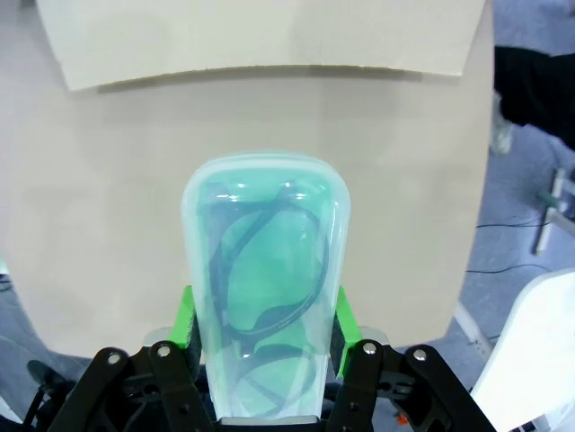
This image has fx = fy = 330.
is the camera less than 10cm away from point column 106, row 98
Write 1 for yes and 0 for no. 0
Please tell me whether point column 155, row 372 or point column 315, row 182 is farther from the camera. point column 315, row 182
Checking: how far is point column 199, row 267 from my camera right now, in cm? 11.7
